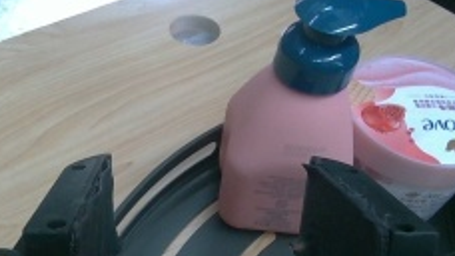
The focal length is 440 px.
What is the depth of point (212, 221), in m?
0.292
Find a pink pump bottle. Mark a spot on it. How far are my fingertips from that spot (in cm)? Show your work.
Where the fingertips would meet: pixel (206, 205), depth ≈ 11.4 cm
Pink pump bottle: pixel (288, 111), depth ≈ 21.2 cm
Forward = object depth - fingertip depth = 21.2 - 11.4 = 9.8 cm
Right of the fingertips ≈ 4.8 cm
Down from the fingertips ≈ -3.9 cm
Distance = sqrt(forward^2 + right^2 + down^2) = sqrt(9.8^2 + 4.8^2 + (-3.9)^2) = 11.6 cm
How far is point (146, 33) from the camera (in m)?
0.418
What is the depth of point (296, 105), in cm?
20.9
